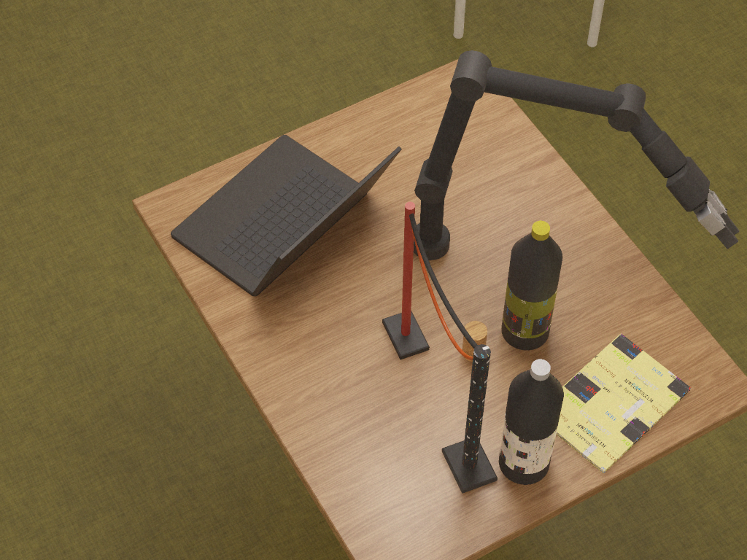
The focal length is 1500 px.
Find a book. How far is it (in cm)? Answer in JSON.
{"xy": [616, 402], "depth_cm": 264.9}
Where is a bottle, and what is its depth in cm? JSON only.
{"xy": [530, 424], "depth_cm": 239.8}
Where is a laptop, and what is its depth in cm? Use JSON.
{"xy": [272, 213], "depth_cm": 288.5}
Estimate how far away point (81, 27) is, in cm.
429.6
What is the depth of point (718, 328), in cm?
370.7
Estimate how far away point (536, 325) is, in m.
2.657
